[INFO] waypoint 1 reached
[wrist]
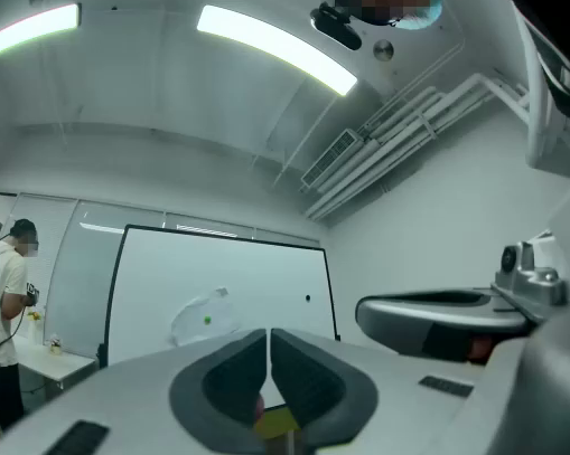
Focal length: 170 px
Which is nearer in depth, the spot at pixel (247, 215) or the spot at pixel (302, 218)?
The spot at pixel (247, 215).
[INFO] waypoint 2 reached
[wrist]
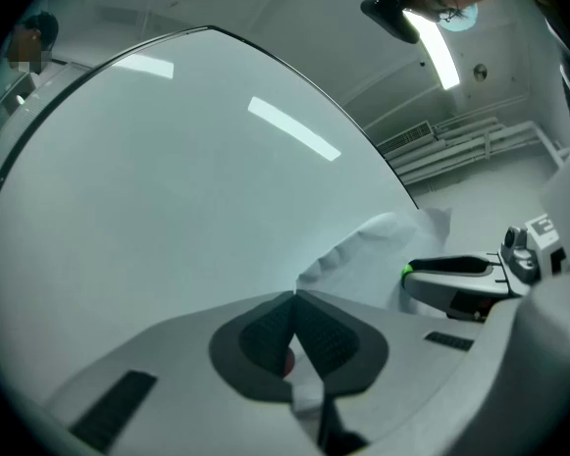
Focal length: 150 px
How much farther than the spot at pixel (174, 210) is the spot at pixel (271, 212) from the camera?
About 0.04 meters.
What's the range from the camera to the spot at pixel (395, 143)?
About 1.34 meters.
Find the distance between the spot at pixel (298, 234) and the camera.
About 0.14 meters.
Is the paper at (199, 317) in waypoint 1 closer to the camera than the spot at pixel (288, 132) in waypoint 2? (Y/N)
N.
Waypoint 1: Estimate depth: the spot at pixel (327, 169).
About 2.01 meters.
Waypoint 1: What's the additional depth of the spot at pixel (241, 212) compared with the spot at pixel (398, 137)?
About 0.64 meters.
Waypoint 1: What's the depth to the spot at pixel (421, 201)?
About 1.71 meters.
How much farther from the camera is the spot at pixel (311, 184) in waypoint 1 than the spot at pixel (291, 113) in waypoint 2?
2.04 meters.
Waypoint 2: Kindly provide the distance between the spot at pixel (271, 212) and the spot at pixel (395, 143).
About 2.05 meters.
